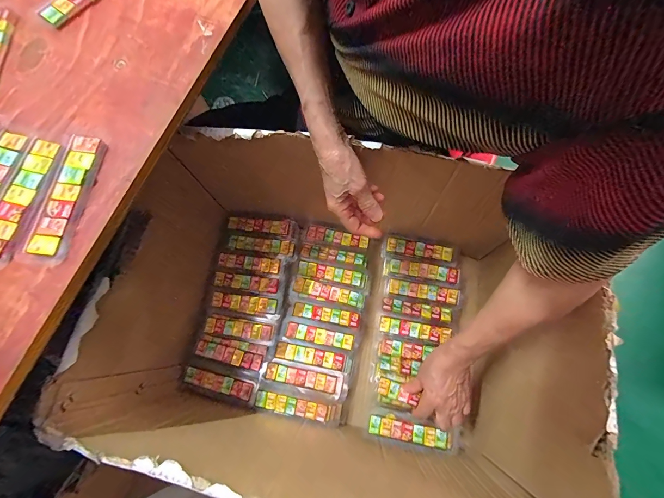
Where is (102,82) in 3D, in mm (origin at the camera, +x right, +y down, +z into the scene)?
(-248, -179, 338)

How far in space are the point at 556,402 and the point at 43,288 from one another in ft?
1.725

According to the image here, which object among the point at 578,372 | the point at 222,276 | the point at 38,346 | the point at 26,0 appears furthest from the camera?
the point at 222,276

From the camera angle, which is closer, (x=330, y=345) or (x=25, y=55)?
(x=25, y=55)

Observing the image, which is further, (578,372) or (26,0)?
(26,0)

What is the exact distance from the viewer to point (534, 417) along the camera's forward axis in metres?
0.382

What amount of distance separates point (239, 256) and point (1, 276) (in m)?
0.342

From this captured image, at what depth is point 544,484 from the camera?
34.6 centimetres

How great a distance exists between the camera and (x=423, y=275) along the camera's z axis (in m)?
0.574

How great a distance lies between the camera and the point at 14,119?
324mm

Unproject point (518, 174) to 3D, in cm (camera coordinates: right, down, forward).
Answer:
(15.8, -6.3, 26.5)

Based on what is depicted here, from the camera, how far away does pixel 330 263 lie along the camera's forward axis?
23.13 inches

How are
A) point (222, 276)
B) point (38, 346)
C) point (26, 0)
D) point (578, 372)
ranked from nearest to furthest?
point (38, 346) < point (578, 372) < point (26, 0) < point (222, 276)

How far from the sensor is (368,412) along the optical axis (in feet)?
1.822

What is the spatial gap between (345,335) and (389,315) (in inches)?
3.43

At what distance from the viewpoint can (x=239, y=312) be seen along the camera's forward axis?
22.56 inches

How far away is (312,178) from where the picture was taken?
0.518 metres

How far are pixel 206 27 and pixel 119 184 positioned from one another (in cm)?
20.6

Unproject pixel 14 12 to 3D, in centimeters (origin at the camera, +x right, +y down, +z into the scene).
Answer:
(-37.4, -27.9, 36.8)

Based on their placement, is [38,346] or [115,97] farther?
[115,97]

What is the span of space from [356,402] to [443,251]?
317 millimetres

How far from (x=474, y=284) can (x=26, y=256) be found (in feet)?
2.115

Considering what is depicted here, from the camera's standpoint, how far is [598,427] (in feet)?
0.928
